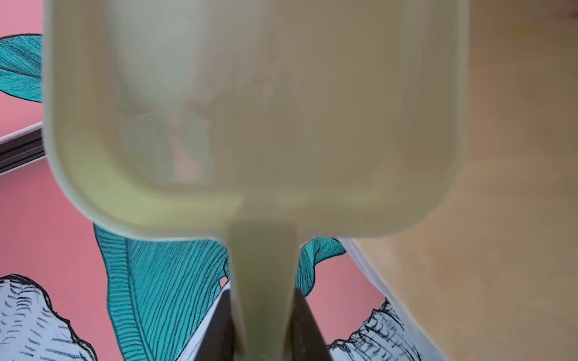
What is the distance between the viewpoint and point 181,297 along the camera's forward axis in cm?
38.5

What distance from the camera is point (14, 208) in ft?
1.263

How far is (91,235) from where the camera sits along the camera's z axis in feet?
1.280

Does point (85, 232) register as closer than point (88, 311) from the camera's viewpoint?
No

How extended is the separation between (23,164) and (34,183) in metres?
0.038

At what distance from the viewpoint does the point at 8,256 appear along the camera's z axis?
36.8 centimetres

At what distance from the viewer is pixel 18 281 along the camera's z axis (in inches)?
14.25

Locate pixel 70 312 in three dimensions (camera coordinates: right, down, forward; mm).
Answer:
(-302, 169, 362)

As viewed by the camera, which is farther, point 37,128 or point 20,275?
point 37,128

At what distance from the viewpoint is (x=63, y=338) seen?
35.4 cm

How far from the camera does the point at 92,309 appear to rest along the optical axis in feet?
1.203

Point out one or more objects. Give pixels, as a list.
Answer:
- pale green dustpan [260, 83]

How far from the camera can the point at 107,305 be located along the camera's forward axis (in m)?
0.370

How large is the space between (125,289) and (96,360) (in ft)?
0.266

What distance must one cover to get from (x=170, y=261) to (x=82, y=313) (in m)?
0.128

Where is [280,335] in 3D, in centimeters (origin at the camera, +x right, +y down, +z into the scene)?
(-0.3, 4.0, 8.0)

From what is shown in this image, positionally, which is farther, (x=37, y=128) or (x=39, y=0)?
(x=37, y=128)

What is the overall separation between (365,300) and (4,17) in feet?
1.819
